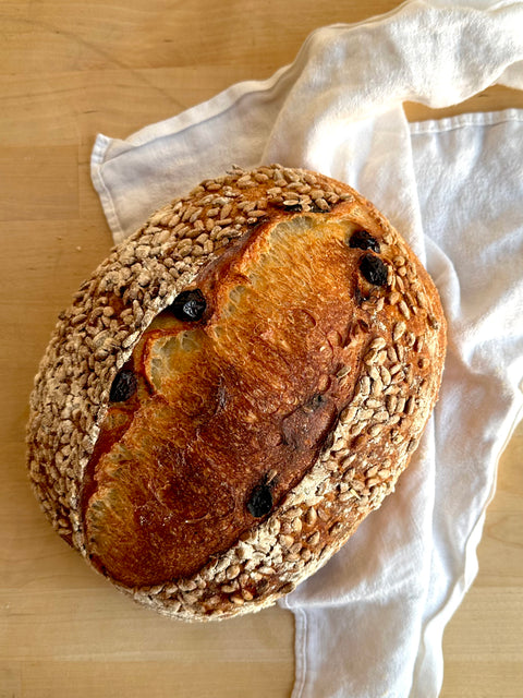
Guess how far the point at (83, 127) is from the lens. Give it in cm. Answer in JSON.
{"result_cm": 59.5}
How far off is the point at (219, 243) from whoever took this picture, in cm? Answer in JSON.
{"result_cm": 49.7}
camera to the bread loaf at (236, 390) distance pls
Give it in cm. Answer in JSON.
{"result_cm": 48.8}
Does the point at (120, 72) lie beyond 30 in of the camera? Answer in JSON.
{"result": false}
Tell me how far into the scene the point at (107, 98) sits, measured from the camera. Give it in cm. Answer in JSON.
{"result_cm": 59.6}
